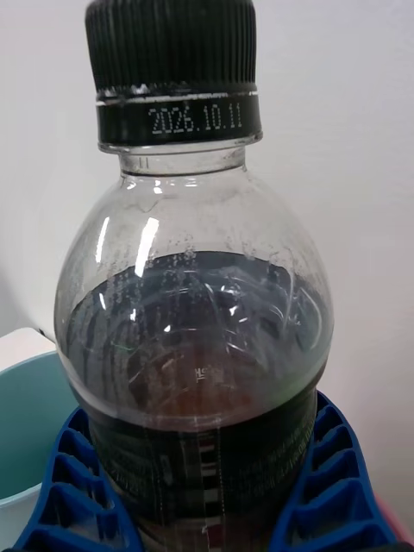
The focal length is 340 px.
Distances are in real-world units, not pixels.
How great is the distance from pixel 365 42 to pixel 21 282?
0.756 metres

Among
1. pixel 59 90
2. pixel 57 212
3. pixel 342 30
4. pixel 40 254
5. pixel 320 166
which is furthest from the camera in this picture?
pixel 40 254

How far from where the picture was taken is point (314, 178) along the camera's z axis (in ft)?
0.769

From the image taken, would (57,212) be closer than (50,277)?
Yes

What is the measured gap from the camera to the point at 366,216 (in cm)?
22.7

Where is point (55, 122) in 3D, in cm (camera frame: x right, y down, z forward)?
(-17.8, -18.7, 40.4)

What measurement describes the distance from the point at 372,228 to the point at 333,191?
0.036m

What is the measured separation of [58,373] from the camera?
0.360m

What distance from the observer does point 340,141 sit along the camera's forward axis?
8.46 inches

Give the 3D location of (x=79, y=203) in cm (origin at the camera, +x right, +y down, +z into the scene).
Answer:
(-16.2, -9.8, 44.4)

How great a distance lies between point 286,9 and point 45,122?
1.090 feet

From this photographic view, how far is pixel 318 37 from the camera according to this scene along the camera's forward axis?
0.195m

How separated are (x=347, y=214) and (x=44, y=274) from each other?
56.6 centimetres

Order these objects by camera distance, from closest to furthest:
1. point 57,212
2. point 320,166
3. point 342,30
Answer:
1. point 342,30
2. point 320,166
3. point 57,212

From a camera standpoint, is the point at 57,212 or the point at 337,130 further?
the point at 57,212

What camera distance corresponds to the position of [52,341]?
795 millimetres

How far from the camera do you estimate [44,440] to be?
36.8 centimetres

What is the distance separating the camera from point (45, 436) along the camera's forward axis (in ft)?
1.208

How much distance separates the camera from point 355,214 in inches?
9.06

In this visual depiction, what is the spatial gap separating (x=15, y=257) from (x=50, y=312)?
0.450 ft

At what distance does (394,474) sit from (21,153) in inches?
24.01

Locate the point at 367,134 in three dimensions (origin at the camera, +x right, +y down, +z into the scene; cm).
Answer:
(10.0, -8.8, 20.4)

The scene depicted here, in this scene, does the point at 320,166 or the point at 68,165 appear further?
the point at 68,165
